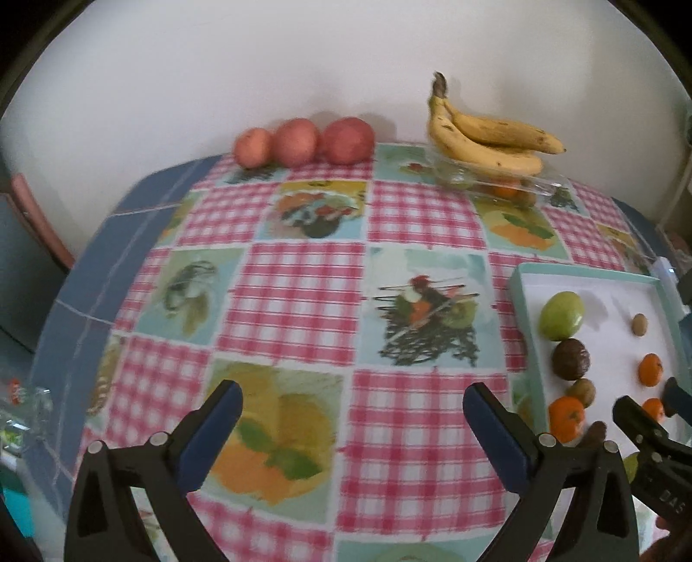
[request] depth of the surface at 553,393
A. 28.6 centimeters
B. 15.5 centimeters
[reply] B.
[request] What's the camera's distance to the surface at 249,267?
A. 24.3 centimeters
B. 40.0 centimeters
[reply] A.
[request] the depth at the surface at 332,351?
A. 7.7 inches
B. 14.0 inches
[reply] A.
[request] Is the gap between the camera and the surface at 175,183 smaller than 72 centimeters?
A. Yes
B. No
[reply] A.
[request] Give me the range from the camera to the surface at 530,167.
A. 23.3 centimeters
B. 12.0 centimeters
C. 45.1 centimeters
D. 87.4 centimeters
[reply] A.
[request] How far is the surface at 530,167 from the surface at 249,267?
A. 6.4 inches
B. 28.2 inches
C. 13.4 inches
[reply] C.
